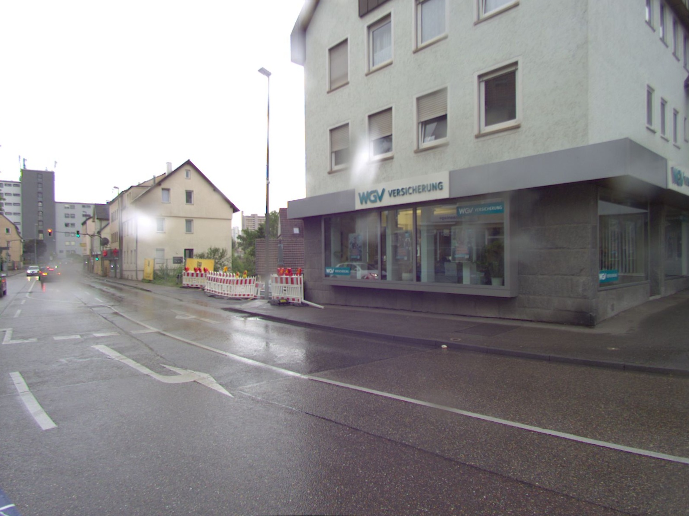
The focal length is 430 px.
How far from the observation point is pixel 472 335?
9619mm

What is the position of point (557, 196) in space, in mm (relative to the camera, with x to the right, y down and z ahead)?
(4543, -1287, 9602)

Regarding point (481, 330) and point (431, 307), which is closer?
point (481, 330)

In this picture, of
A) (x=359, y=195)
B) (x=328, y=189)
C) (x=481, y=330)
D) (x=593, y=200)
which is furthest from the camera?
(x=328, y=189)

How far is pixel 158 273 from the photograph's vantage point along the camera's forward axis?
40259 mm

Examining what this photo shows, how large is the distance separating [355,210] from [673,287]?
9569mm

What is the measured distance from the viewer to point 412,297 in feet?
40.9

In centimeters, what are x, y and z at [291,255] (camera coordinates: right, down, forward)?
(-480, -22, 3814)

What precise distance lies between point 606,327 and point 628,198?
4384mm

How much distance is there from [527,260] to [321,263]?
7.33m

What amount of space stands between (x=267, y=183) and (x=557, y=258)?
12730mm

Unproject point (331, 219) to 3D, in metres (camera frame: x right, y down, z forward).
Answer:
(-0.48, -1.29, 15.03)

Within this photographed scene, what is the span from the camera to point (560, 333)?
30.6 feet

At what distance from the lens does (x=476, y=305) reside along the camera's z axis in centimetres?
1101

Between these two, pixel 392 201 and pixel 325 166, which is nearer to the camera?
pixel 392 201

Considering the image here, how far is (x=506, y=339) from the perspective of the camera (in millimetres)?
10332

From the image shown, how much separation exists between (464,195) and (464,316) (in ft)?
9.88

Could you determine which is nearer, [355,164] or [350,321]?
[350,321]

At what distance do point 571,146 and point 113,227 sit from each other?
2155 inches

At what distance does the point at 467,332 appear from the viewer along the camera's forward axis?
9.28 metres

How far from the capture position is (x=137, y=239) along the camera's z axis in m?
39.1

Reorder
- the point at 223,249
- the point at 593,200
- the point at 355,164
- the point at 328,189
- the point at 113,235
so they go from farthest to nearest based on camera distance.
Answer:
1. the point at 113,235
2. the point at 223,249
3. the point at 328,189
4. the point at 355,164
5. the point at 593,200

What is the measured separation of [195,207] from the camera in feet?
139
